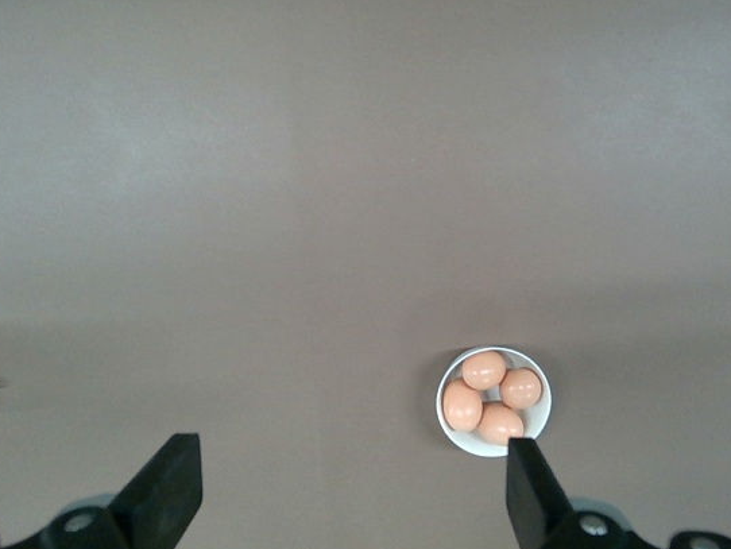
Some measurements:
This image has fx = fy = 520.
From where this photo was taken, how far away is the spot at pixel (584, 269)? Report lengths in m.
roughly 0.550 m

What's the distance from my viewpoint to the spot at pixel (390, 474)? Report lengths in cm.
roughly 60.2 cm

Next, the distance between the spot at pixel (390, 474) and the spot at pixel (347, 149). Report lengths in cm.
roughly 36.7 cm

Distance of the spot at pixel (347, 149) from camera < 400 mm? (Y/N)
N

